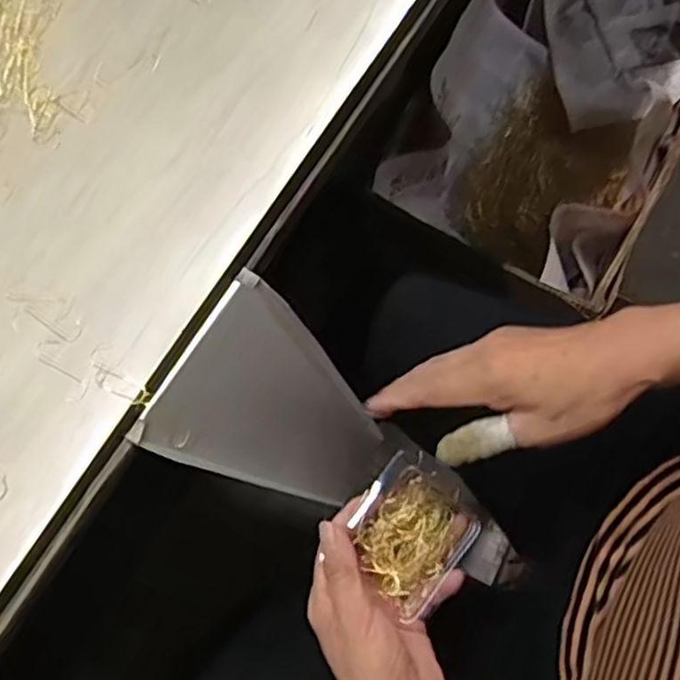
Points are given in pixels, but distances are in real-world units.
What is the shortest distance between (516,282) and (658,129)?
0.378 m

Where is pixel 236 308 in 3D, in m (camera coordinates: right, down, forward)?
(-0.062, -0.019, 0.416)

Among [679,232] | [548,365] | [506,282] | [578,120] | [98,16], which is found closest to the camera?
[548,365]

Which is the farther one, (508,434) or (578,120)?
(578,120)

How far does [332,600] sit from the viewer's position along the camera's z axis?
1.336ft

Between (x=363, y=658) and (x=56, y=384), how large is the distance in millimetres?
230

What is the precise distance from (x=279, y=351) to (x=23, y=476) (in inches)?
6.37

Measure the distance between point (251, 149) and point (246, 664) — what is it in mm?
374

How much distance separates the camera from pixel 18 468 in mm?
383

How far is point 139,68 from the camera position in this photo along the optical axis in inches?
17.44

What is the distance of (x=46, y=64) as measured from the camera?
44.5 centimetres

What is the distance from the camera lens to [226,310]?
1.355ft

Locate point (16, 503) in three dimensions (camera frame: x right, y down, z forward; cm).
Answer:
(-17.6, 8.9, 37.9)

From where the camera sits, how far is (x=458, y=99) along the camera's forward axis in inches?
36.30

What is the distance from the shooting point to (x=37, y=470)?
383mm

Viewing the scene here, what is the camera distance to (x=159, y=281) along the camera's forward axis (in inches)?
16.08

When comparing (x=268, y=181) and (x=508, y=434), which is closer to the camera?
(x=508, y=434)

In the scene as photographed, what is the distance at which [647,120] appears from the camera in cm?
85.1

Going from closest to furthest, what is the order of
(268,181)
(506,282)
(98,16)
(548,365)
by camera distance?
(548,365)
(268,181)
(98,16)
(506,282)

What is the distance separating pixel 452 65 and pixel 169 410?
68.1 centimetres

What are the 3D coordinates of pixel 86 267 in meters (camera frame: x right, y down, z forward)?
(-0.150, -0.043, 0.409)

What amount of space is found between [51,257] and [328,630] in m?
0.272

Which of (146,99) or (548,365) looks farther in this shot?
(146,99)
